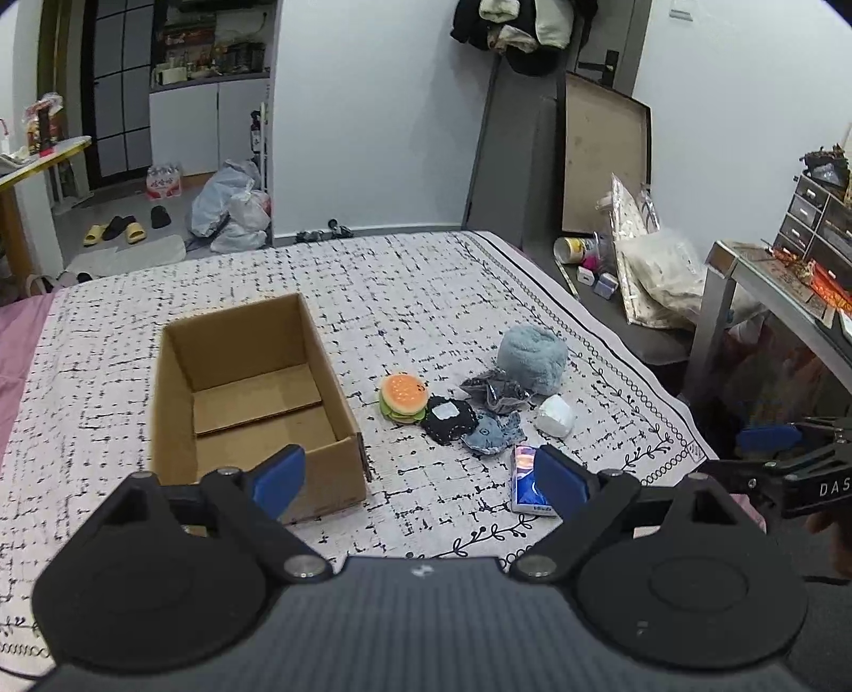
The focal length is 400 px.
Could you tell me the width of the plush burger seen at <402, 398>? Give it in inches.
Looks like 2.0 inches.
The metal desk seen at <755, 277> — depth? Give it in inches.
It's roughly 14.3 inches from the lens.
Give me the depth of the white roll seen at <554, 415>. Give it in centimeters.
The depth is 41.0 centimeters.
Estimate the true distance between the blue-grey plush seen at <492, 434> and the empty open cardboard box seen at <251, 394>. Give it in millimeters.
Approximately 256 millimeters.
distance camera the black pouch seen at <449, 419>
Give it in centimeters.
I'd say 40.3 centimeters.
